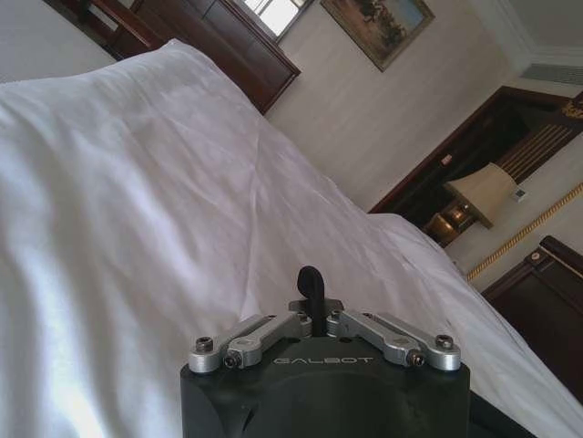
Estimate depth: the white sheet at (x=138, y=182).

36 centimetres

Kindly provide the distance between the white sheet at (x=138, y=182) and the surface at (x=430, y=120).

355 centimetres

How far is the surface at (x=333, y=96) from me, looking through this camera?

325 centimetres

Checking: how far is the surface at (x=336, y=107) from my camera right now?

330 centimetres

